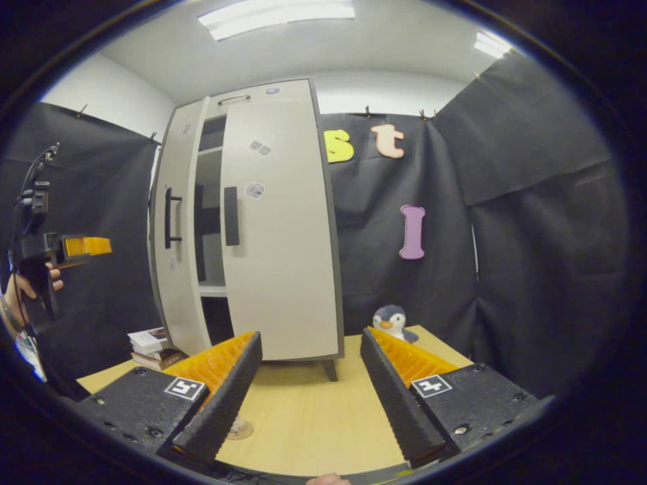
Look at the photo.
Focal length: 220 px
[request] What's the depth to the point at (383, 215)? Measure in centimetres. Tell me briefly.
[reply] The depth is 100.3 cm.
[request] Quick one: the toy penguin or the point at (358, 132), which is farther out from the camera? Tell me briefly. (Use "N/A" if it's out of view.)
[reply] The point at (358, 132) is further away.
[request] Which lies at a shorter distance from the camera: the point at (441, 172) or the point at (284, 309)? Tell me briefly.
[reply] The point at (284, 309), it seems.
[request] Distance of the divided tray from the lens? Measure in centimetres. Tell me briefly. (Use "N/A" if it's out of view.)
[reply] N/A
